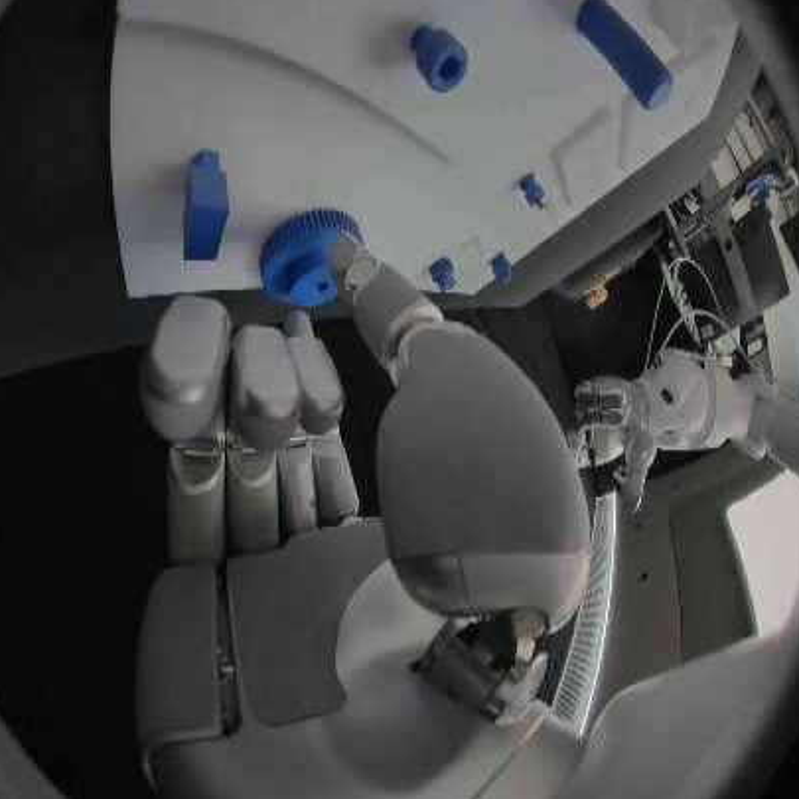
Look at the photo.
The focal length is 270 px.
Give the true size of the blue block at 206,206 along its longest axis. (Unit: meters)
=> 0.031 m.
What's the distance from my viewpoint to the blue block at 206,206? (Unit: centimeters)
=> 6.8 cm.
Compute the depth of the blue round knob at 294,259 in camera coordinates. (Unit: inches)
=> 5.1 in.
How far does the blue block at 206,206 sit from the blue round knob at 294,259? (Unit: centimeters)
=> 6.4 cm.
